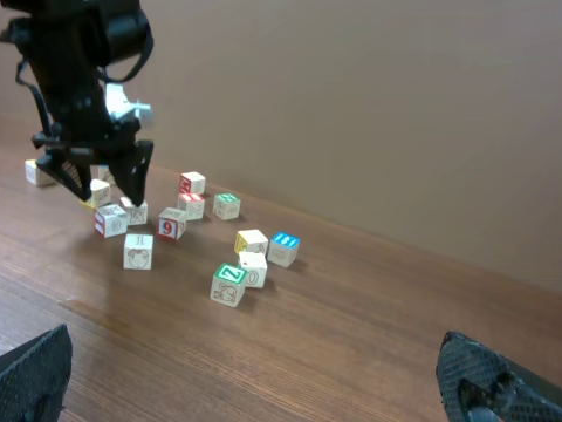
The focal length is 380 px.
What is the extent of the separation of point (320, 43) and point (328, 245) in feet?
0.96

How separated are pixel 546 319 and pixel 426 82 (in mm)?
345

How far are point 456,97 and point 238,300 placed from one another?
0.40 meters

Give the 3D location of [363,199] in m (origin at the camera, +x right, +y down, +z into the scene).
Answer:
(0.131, -0.018, 0.620)

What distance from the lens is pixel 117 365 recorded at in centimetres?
29.7

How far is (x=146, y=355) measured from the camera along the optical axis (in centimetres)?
31.1

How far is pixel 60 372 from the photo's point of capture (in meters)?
0.09

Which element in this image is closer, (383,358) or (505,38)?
(383,358)

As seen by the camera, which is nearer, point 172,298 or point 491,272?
point 172,298

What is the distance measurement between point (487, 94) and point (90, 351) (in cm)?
55.2

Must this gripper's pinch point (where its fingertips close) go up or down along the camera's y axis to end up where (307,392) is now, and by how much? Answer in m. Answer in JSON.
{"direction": "down", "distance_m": 0.115}

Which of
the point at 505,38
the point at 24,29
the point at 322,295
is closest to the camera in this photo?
the point at 24,29

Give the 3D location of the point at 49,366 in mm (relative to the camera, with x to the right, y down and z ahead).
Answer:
(-52, 35, 82)

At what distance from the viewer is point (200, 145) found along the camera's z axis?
676 millimetres

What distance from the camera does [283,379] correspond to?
0.32 metres

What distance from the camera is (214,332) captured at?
35.3 centimetres

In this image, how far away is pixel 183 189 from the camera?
2.017 feet

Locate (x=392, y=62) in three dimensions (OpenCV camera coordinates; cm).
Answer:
(15.5, -20.7, 53.8)

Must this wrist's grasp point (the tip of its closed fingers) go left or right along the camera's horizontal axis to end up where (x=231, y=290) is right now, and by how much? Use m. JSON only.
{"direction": "left", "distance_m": 0.045}

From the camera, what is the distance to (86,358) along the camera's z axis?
0.968 feet

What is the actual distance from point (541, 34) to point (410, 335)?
1.300 ft

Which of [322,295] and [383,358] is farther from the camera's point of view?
[322,295]

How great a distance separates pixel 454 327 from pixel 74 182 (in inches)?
18.47

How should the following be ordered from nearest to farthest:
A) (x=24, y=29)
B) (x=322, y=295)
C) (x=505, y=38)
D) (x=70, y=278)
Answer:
(x=24, y=29) → (x=70, y=278) → (x=322, y=295) → (x=505, y=38)

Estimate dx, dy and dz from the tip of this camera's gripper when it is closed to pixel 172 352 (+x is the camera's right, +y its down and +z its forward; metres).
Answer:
(-0.087, 0.087, 0.226)

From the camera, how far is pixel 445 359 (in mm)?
95

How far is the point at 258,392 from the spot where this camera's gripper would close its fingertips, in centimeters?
23.8
